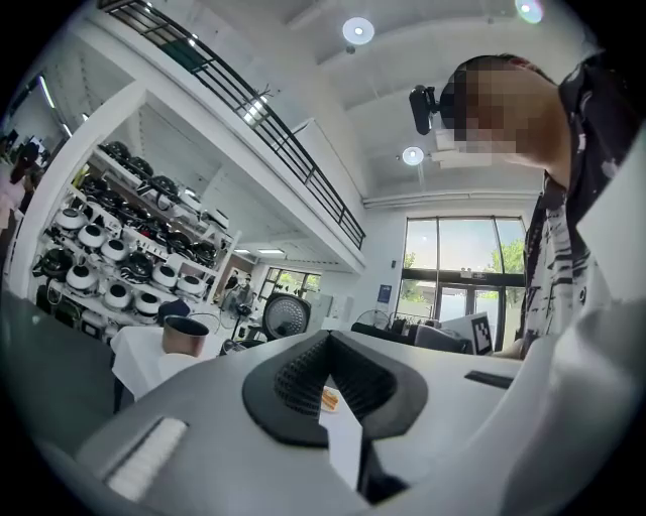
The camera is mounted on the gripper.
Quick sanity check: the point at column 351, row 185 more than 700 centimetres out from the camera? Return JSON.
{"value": false}

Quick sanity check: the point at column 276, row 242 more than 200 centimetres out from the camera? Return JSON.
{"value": true}

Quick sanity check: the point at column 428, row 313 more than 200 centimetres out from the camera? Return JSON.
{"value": true}

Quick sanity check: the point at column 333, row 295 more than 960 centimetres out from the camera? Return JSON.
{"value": false}

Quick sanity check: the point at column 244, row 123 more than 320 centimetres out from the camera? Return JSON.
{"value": false}

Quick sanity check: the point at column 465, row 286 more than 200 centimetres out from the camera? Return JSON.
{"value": true}

